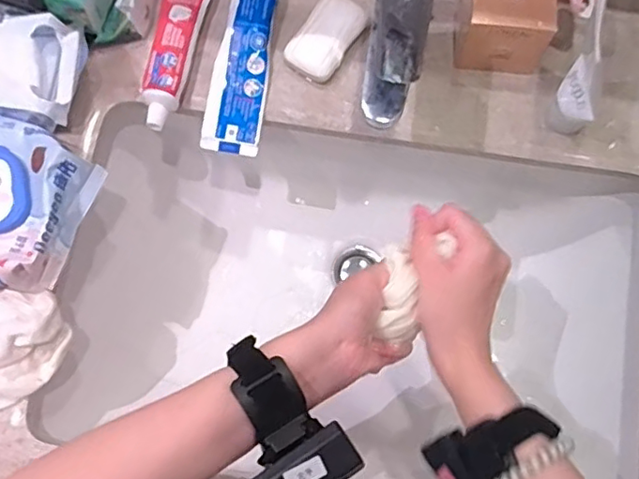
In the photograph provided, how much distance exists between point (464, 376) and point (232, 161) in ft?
1.334

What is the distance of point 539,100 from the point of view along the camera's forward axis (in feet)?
1.812

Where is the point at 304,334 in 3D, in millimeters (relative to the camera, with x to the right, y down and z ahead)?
(-9, 59, 362)

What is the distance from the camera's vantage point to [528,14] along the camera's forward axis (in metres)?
0.504

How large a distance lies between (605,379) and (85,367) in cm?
50.1

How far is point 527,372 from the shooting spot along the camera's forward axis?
62.5cm

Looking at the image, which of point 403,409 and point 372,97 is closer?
point 372,97

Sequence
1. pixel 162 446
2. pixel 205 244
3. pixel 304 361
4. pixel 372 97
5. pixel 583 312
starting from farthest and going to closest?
pixel 205 244, pixel 583 312, pixel 372 97, pixel 304 361, pixel 162 446

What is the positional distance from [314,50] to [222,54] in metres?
0.086

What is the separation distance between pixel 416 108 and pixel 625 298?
0.274 meters

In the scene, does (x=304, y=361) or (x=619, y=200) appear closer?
(x=304, y=361)

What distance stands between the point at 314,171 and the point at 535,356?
32.5 centimetres

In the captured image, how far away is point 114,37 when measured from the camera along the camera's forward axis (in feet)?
1.822

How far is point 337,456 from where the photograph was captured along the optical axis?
1.124ft

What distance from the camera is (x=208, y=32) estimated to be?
570 mm

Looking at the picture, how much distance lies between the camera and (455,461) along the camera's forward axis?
0.395 metres

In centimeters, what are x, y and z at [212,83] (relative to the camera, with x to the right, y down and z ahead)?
(-9.8, -14.2, 55.2)

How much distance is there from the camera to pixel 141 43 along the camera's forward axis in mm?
578

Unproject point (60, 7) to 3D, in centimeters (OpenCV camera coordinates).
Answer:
(-22.6, -20.1, 53.2)

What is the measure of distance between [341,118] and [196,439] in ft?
1.081

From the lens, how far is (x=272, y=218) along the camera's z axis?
0.701 metres

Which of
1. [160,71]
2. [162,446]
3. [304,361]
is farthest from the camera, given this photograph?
[160,71]

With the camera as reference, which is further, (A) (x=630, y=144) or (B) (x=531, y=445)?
(A) (x=630, y=144)
